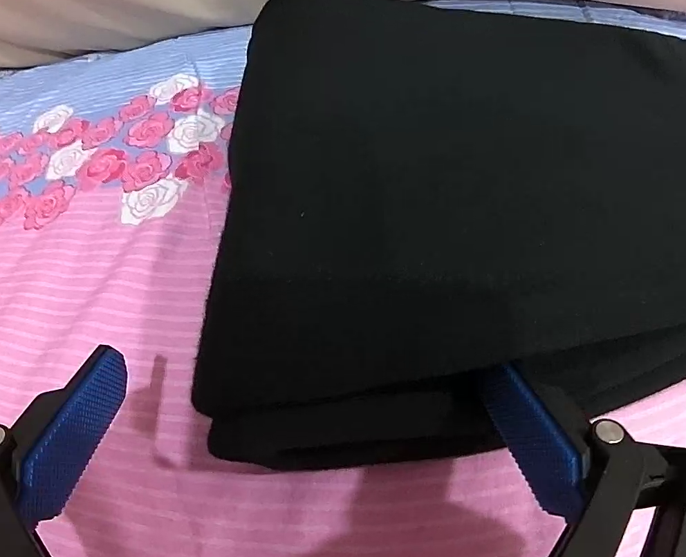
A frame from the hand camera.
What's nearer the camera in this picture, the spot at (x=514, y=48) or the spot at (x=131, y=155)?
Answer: The spot at (x=514, y=48)
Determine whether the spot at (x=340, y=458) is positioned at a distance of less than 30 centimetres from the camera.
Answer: Yes
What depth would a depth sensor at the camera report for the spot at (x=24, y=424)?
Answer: Around 6.7 centimetres
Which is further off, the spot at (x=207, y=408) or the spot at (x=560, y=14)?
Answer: The spot at (x=560, y=14)
